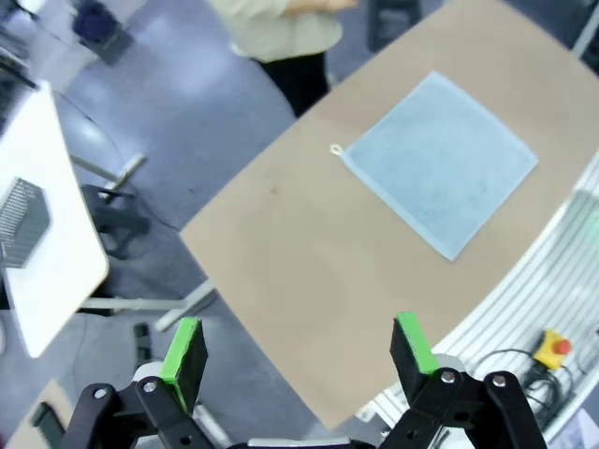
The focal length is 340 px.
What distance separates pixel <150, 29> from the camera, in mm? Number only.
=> 2409
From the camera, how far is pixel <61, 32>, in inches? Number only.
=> 105.9
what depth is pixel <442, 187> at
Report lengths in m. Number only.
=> 0.698
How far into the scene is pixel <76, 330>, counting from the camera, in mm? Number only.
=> 2017
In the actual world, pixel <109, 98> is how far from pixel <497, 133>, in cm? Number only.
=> 274.6
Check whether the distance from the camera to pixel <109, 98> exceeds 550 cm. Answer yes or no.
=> no
